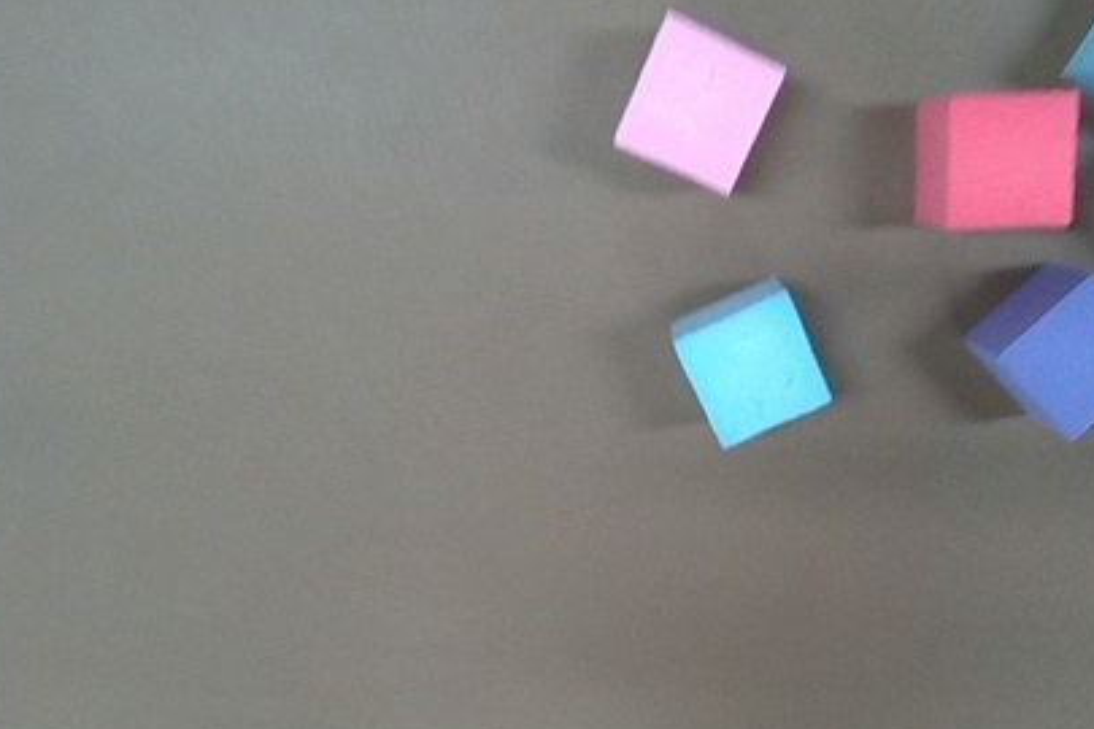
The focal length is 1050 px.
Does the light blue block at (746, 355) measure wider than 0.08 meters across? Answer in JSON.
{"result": false}
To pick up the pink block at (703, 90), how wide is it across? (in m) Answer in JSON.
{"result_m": 0.058}
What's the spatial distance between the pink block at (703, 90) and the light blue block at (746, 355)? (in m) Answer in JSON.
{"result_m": 0.125}
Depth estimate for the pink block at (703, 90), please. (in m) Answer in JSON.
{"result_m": 0.480}
